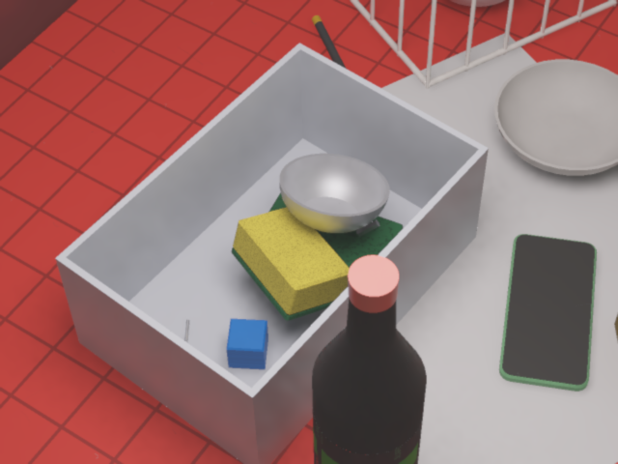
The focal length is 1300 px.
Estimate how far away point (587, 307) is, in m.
1.11
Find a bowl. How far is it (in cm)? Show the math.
Position in the image: (333, 191)
Edge pixels: (281, 193), (388, 193)
Span in the image = 388 - 281 = 107 px
True span ≈ 9.2 cm
Distance from the camera = focal length * true span / span in the image = 1300 * 9.2 / 107 = 111.8 cm
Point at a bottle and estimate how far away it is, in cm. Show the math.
Position in the image: (369, 378)
Edge pixels: (317, 359), (421, 359)
Span in the image = 421 - 317 = 104 px
True span ≈ 6.8 cm
Distance from the camera = focal length * true span / span in the image = 1300 * 6.8 / 104 = 85.0 cm
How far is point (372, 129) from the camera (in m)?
1.15
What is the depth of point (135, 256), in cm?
109.4
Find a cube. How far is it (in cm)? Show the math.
Position in the image: (247, 344)
Edge pixels: (245, 368), (248, 319)
Span in the image = sqrt((248 - 245)^2 + (368 - 319)^2) = 49 px
True span ≈ 4.1 cm
Distance from the camera = focal length * true span / span in the image = 1300 * 4.1 / 49 = 108.8 cm
